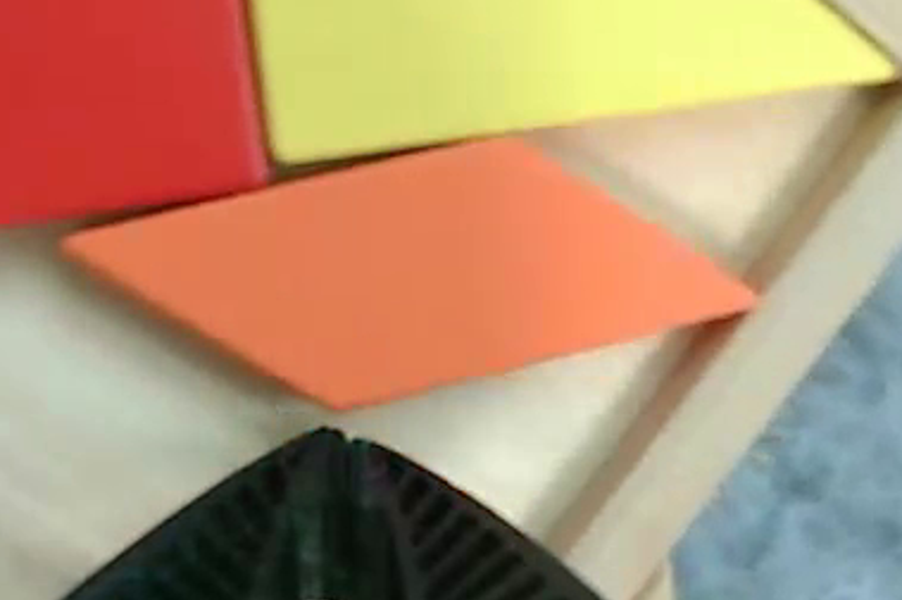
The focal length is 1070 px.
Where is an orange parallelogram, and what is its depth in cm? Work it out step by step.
Pixel: (415, 275)
Edges: (382, 161), (435, 386)
Size in the image = sqrt((435 - 382)^2 + (386 - 161)^2) = 231 px
True size ≈ 2.5 cm
Depth = focal length * true size / size in the image = 1070 * 2.5 / 231 = 11.6 cm
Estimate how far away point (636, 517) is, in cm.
12.1
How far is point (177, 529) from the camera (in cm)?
10.1
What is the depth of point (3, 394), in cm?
11.5
